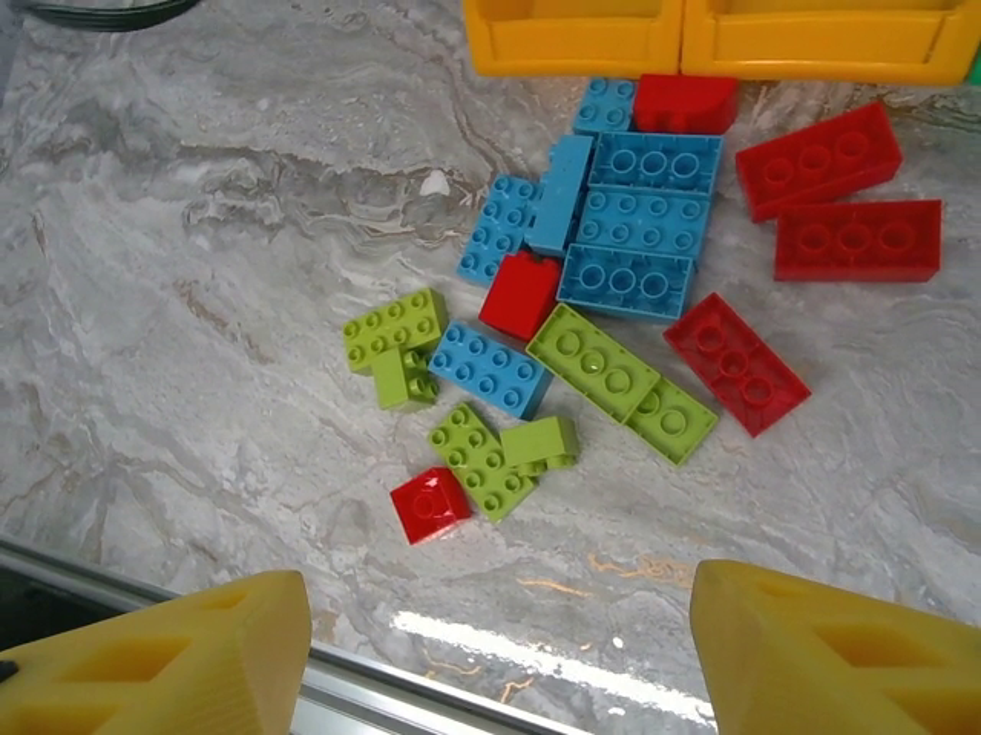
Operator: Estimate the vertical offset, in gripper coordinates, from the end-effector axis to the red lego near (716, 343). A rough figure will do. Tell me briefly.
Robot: Move 0.04 meters down.
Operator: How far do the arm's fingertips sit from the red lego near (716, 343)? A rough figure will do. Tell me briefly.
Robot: My estimate: 0.22 meters.
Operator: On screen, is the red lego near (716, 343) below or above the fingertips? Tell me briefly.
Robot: In the frame, the red lego near (716, 343) is above the fingertips.
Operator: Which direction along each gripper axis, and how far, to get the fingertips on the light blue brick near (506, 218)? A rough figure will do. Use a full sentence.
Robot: Move 0.01 meters to the right, 0.01 meters up and 0.27 meters forward.
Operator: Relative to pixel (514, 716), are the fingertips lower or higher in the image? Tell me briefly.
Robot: In the image, the fingertips appear higher than pixel (514, 716).
